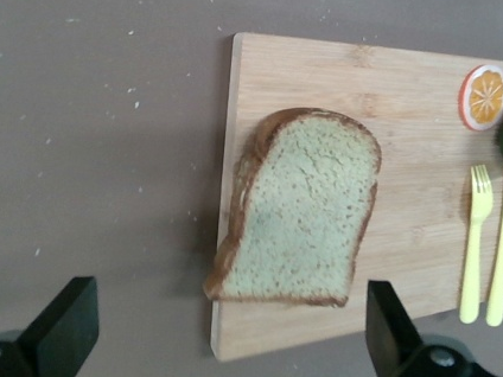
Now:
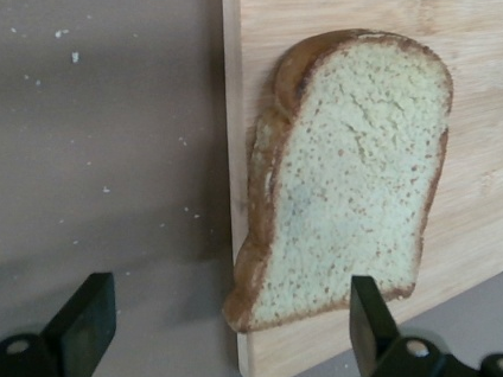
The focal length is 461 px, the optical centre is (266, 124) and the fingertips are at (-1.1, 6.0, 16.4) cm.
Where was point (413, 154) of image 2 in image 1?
[348, 197]
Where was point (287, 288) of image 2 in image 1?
[248, 275]
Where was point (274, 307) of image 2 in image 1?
[238, 286]
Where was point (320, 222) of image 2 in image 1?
[276, 232]
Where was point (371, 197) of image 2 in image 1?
[315, 222]
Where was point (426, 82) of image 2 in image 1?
[360, 148]
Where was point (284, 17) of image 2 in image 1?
[266, 95]
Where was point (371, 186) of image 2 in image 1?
[316, 214]
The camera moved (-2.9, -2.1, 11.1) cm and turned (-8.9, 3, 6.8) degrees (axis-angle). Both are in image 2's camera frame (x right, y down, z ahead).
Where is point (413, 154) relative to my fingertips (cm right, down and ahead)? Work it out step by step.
In image 1: (348, 197)
Lens distortion: small
With the camera's turn undone = (348, 197) rotated by (8.9, -3, -6.8) degrees = (326, 116)
Parallax in x = 326 - 413 = -87 px
Pixels from centre = 326 - 266 = 60 px
Depth = (focal length * move right - pixels from centre * move ahead) / parallax = (461 * (-2.9) - 60 * 11.1) / (-87) = (-1336.9 - 666) / (-87) = -2002.9 / (-87) = 23.0 cm
Right of the camera = (x - centre x) * depth / focal length = (413 - 266) * 23.0 / 461 = 7.3 cm
Down from the camera = (y - centre y) * depth / focal length = (154 - 124) * 23.0 / 461 = 1.5 cm
From the fingertips = (right, down, depth) - fingertips = (7.3, 1.5, 23.0) - (-1.1, 6.0, 16.4) = (8.4, -4.5, 6.6) cm
Would the fingertips close on that exact spot? no
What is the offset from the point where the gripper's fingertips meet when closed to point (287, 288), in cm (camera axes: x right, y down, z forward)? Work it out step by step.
In image 1: (248, 275)
Lens distortion: small
With the camera's turn undone = (248, 275) rotated by (8.9, -3, -6.8) degrees = (238, 202)
Parallax in y = 202 - 288 = -86 px
Pixels from centre = 202 - 124 = 78 px
Depth = (focal length * move down - pixels from centre * move ahead) / parallax = (461 * (-2.1) - 78 * 11.1) / (-86) = (-968.1 - 865.8) / (-86) = -1833.9 / (-86) = 21.3 cm
Right of the camera = (x - centre x) * depth / focal length = (287 - 266) * 21.3 / 461 = 1.0 cm
Down from the camera = (y - centre y) * depth / focal length = (288 - 124) * 21.3 / 461 = 7.6 cm
From the fingertips = (right, down, depth) - fingertips = (1.0, 7.6, 21.3) - (-1.1, 6.0, 16.4) = (2.1, 1.6, 4.9) cm
Would the fingertips close on that exact spot? no
